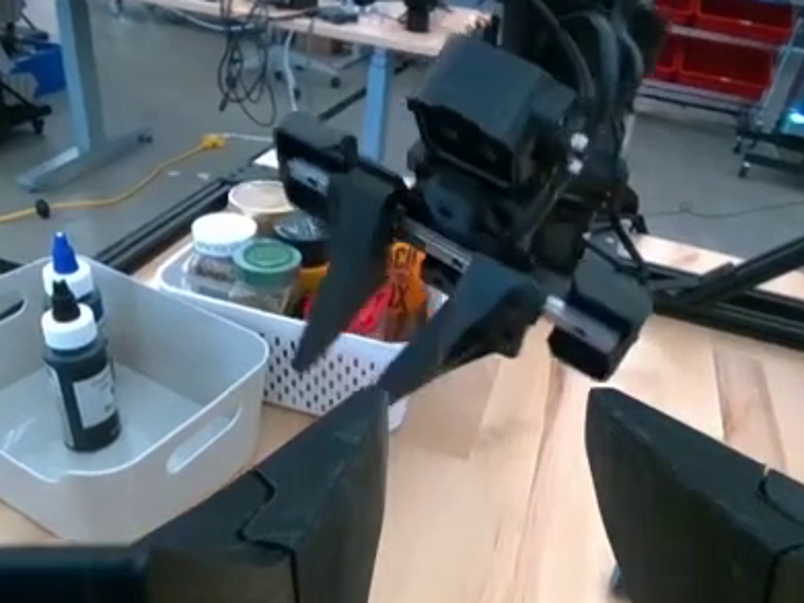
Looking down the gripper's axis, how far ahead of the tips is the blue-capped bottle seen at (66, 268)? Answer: Still 296 millimeters.
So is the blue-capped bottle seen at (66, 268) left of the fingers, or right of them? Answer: Left.
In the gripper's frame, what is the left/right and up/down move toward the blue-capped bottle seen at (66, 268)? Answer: Move the gripper 237 millimeters to the left and 62 millimeters down.
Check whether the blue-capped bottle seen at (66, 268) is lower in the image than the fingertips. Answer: No.
